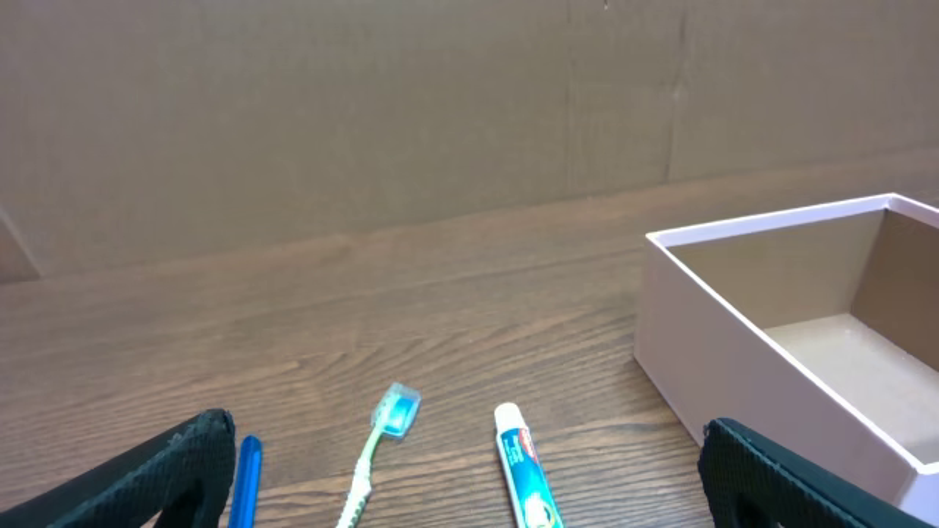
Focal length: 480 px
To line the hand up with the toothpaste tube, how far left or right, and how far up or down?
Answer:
3.0 centimeters right; 14.2 centimeters down
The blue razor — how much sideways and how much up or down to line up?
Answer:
13.4 centimeters left; 16.7 centimeters down
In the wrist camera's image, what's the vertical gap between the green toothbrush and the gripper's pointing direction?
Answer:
16.0 centimeters down
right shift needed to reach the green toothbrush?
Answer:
No
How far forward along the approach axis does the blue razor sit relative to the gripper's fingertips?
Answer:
12.5 centimeters
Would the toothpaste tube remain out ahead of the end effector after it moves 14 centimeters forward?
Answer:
No
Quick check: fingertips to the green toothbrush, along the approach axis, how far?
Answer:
12.3 centimeters
